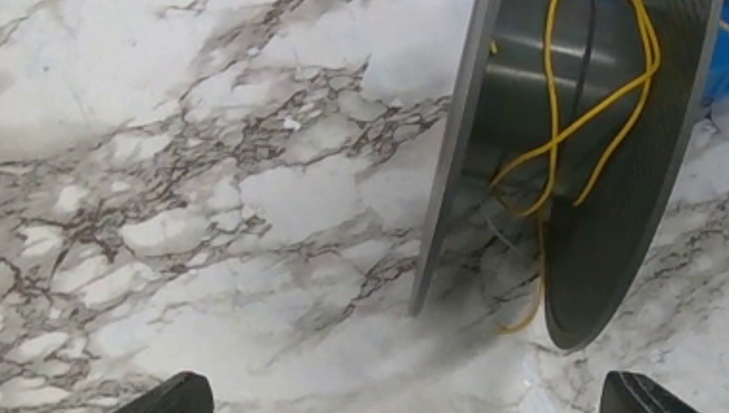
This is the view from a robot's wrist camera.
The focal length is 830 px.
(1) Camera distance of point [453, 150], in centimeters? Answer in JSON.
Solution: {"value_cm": 27.4}
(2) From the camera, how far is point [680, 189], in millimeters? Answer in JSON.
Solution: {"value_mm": 430}
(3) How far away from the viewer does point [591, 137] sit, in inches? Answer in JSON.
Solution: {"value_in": 11.3}
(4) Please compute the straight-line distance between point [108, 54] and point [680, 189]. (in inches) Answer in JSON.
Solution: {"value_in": 12.0}
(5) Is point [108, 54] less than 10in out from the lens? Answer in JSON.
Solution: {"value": false}
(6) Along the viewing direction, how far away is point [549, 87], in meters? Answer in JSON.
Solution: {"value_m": 0.284}
